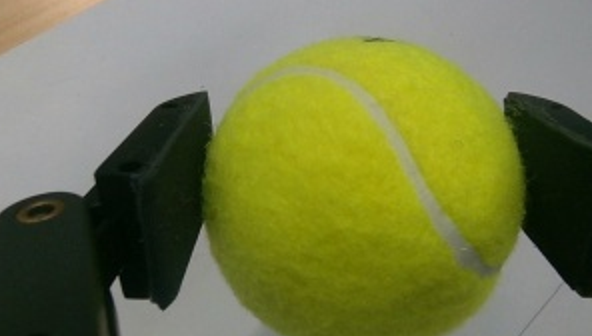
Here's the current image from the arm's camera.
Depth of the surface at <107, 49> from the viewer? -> 26.1 centimeters
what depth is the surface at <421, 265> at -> 7.7 centimeters
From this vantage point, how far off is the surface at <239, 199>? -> 8.8 centimeters
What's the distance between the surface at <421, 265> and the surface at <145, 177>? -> 5.1 centimeters
